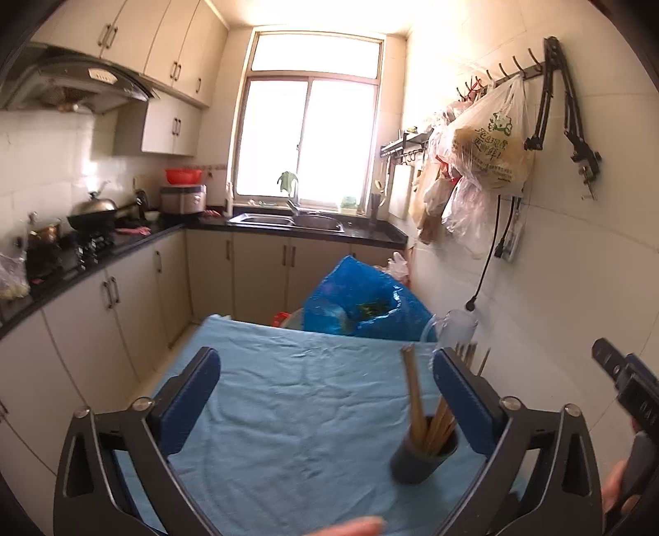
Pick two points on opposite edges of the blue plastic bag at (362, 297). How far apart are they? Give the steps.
Physical size ≈ 39.4 cm
Opposite edges: (313, 292), (422, 303)
Size in pixels = √((422 − 313)² + (303 − 292)²) = 110 px
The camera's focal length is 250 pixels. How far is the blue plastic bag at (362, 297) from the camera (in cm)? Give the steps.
Depth = focal length × physical size / size in pixels = 250 × 39.4 / 110 = 89.5 cm
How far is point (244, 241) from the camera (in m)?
1.517
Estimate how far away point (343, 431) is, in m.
0.382
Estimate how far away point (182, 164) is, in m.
1.793
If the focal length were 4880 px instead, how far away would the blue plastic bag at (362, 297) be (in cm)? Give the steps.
Depth = focal length × physical size / size in pixels = 4880 × 39.4 / 110 = 1747.9 cm
